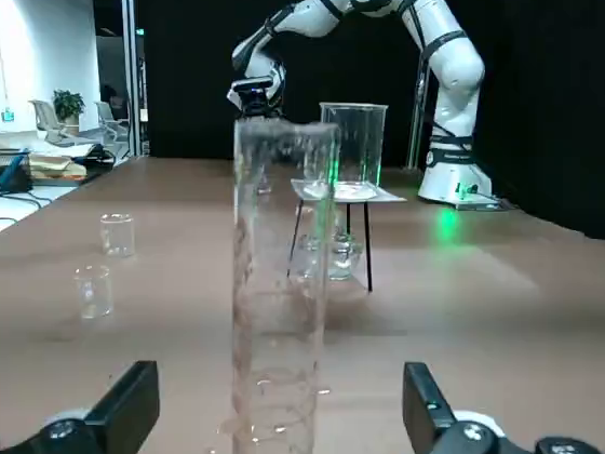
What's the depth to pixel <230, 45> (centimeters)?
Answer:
about 158.7 centimeters
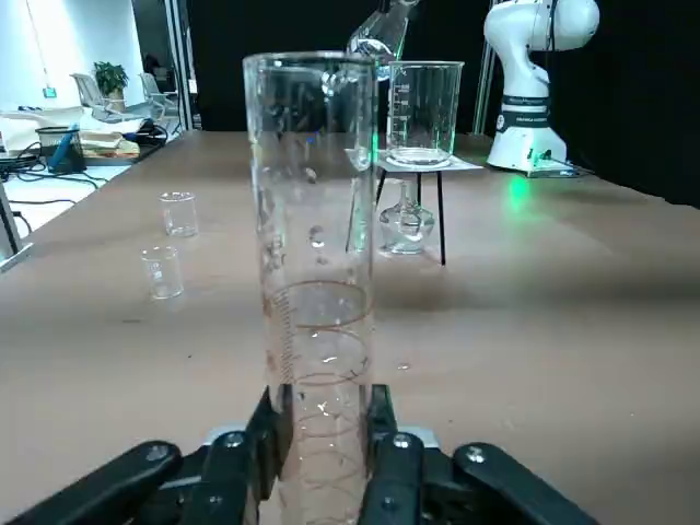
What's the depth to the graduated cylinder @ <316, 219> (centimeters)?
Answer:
about 10.8 centimeters
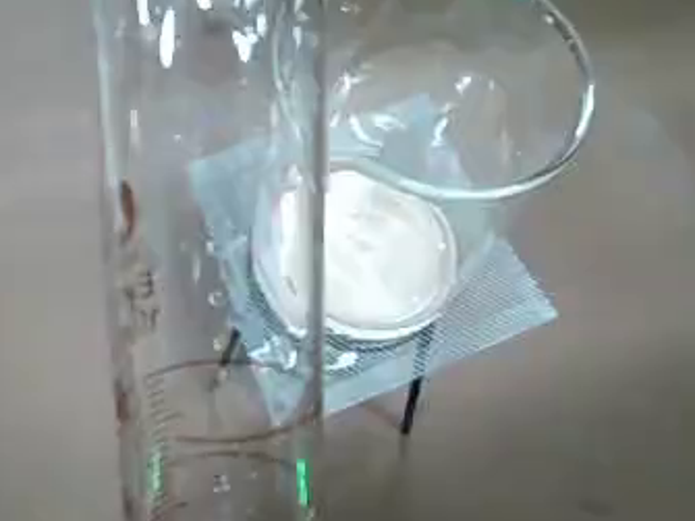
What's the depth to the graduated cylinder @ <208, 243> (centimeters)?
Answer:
about 11.0 centimeters
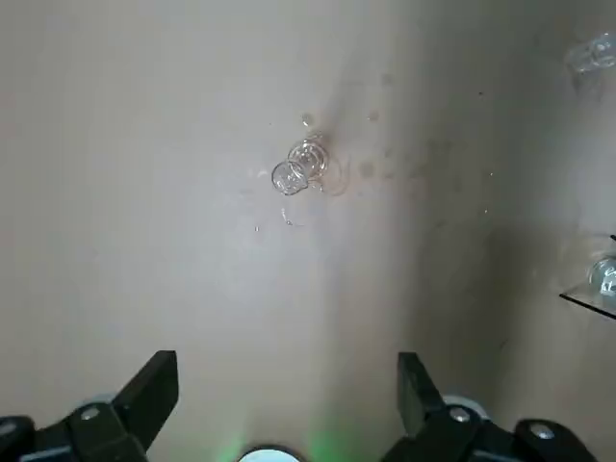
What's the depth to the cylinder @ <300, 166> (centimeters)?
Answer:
about 56.0 centimeters
